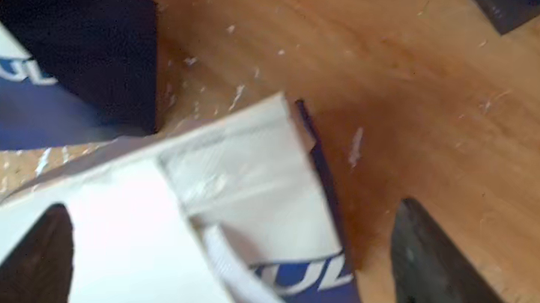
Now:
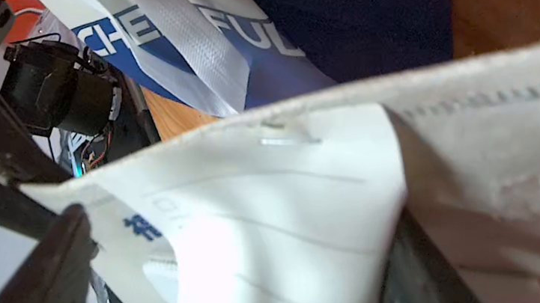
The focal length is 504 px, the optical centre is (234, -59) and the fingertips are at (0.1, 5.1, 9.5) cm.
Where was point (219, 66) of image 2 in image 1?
out of view
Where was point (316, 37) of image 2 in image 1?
[63, 64]
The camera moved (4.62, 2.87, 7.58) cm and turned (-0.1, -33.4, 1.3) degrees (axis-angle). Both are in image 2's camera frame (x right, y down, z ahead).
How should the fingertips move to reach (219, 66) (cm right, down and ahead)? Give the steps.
In image 1: out of view, so can't triangulate
Depth by eye: about 26.9 cm
Right of the camera: about -0.8 cm
Down from the camera: about 6.2 cm
From the fingertips = (right, down, depth) - fingertips = (-0.8, 6.2, 26.9) - (0.1, 5.1, 9.5) = (-0.9, 1.1, 17.4) cm
If I closed now, would that point be between the fingertips? no
